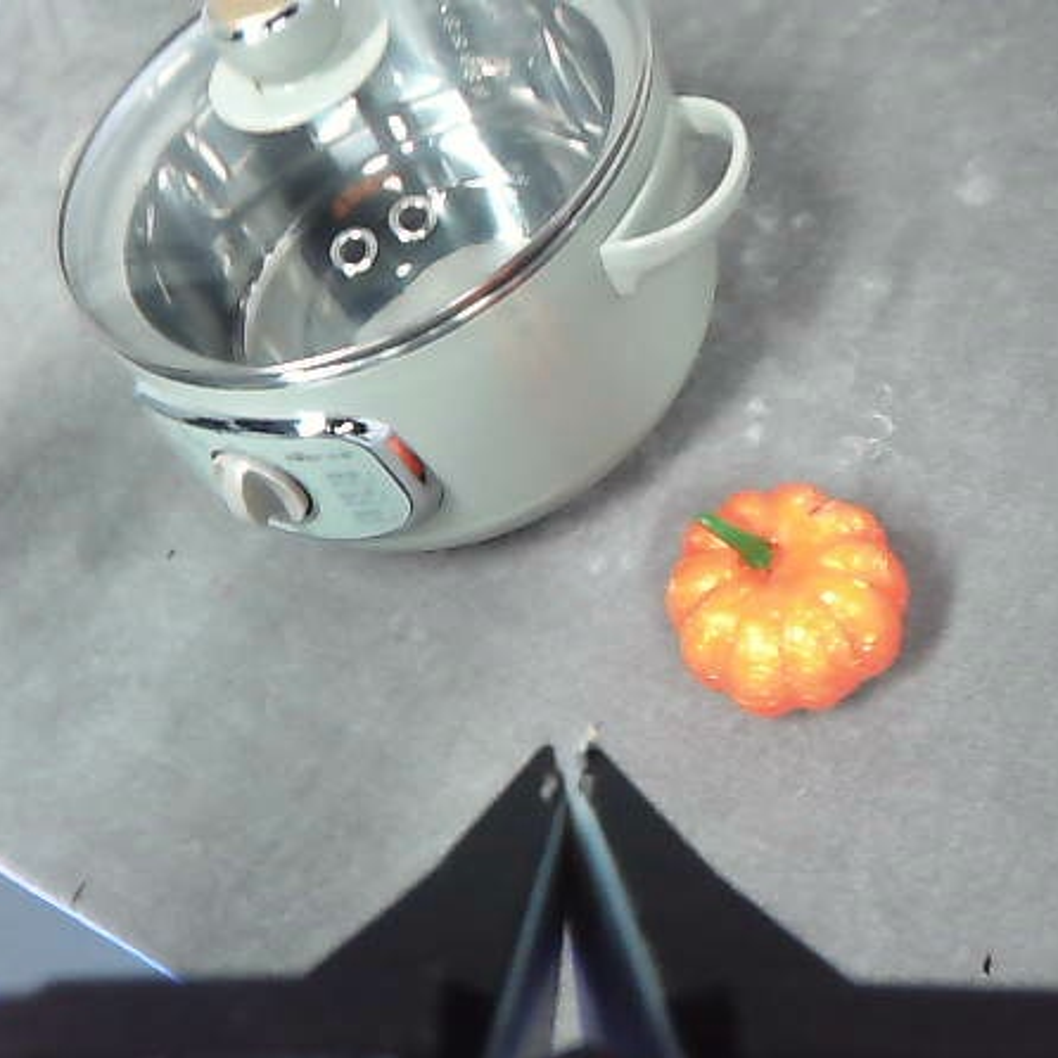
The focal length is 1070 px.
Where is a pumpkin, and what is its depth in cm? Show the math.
Location: (788, 603)
Edges: (681, 651), (891, 546)
Apparent size = √((891 − 681)² + (651 − 546)²) = 235 px
Real size ≈ 8.1 cm
Depth = focal length × real size ÷ apparent size = 1070 × 8.1 ÷ 235 = 36.9 cm
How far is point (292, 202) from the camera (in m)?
0.506
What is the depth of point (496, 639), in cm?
44.3
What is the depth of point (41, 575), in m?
0.533
